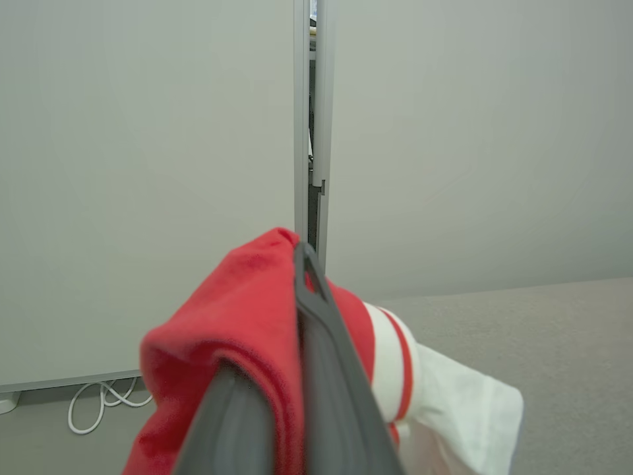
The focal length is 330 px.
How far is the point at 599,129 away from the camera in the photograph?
80.0 centimetres

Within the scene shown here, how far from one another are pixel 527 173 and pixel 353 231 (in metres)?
0.443

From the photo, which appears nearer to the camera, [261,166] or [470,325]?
[470,325]

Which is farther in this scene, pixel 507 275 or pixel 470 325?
pixel 507 275

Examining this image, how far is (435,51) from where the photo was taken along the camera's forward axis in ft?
2.134

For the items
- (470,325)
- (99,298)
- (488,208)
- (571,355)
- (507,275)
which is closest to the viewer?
(571,355)

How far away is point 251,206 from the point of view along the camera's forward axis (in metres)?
0.674

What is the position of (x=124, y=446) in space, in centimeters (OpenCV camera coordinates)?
(-38.6, 42.2, 61.3)

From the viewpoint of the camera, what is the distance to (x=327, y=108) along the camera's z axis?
649mm

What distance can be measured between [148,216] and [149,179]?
0.074 meters

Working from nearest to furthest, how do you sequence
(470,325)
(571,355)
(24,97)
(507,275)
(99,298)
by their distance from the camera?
1. (571,355)
2. (470,325)
3. (24,97)
4. (99,298)
5. (507,275)

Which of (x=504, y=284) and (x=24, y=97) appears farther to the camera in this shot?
(x=504, y=284)

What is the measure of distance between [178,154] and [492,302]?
23.51 inches

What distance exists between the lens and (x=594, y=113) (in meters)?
0.782

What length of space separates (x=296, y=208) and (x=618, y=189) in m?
0.870

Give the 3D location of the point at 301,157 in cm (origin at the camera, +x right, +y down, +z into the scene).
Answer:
(-3.4, -16.7, 67.1)

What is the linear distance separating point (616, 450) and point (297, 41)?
0.691 m

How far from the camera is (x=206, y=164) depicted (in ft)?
2.043

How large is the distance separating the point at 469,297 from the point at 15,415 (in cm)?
99.2

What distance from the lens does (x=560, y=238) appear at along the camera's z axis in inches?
35.24

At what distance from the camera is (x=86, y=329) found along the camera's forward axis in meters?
0.662

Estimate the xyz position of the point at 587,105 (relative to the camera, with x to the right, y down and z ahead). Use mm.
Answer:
(631, -307, 769)

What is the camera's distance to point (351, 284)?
2.647ft
